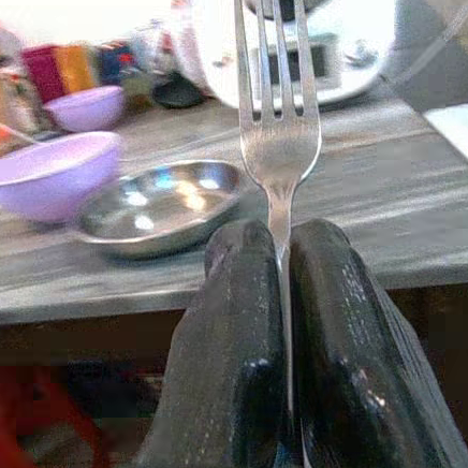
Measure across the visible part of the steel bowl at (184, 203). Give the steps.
Actual size ≈ 13.9 cm
Edge pixels: (76, 235), (246, 186)
Size in the image = √((246 - 76)² + (235 - 186)²) = 177 px
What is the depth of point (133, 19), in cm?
85.6
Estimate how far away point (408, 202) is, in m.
0.33
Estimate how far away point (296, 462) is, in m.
0.07
